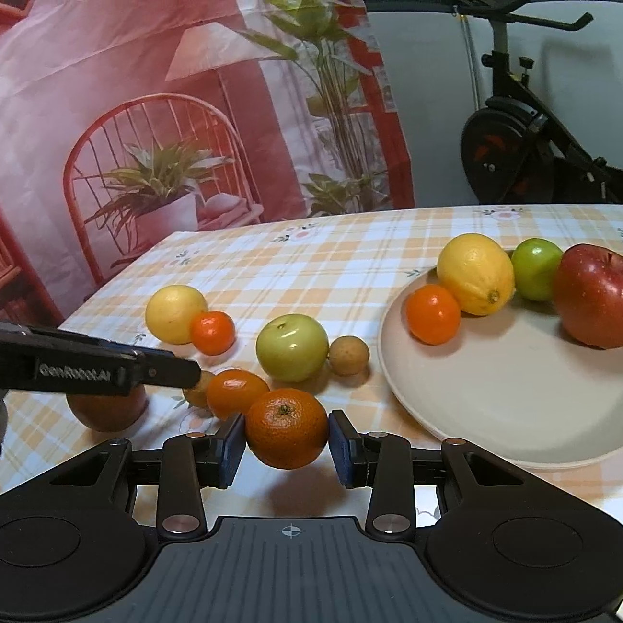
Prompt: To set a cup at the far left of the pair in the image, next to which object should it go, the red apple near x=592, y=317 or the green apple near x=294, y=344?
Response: the green apple

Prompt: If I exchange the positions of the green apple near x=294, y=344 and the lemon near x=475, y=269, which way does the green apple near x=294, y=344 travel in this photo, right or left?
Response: right

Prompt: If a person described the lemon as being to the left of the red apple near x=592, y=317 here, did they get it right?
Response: yes

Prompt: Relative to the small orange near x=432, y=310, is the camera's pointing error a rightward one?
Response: no

